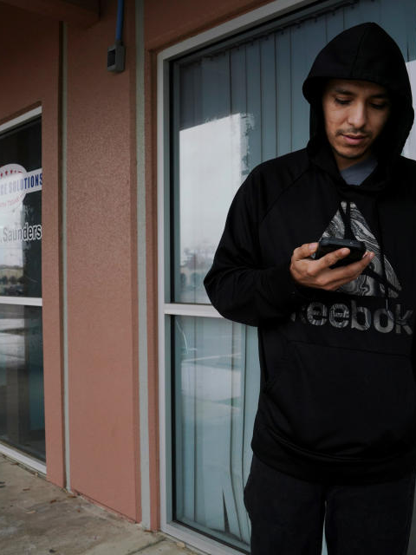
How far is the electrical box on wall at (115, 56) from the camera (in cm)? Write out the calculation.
Opposite edges: (116, 42), (115, 73)
Physical size ≈ 15.6 cm
Size in pixels = √((116 − 115)² + (73 − 42)²) = 31 px
Focal length ≈ 550 px
Distance = focal length × physical size / size in pixels = 550 × 15.6 / 31 = 276.8 cm
